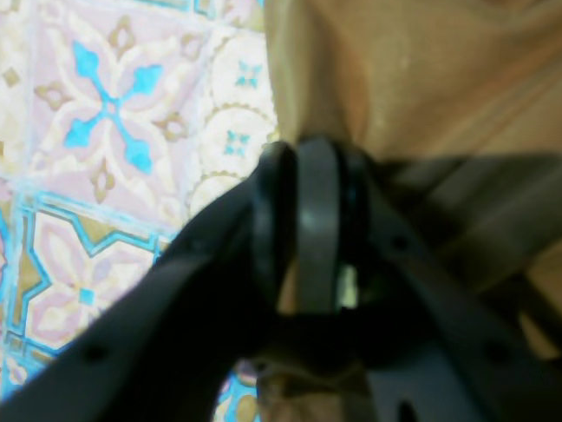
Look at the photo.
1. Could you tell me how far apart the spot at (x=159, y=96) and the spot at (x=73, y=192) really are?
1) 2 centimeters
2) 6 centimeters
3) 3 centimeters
2
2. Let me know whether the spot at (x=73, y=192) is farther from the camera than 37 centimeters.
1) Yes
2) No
2
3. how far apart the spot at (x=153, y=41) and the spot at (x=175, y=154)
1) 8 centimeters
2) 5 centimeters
2
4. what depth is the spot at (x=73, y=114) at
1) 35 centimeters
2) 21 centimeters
2
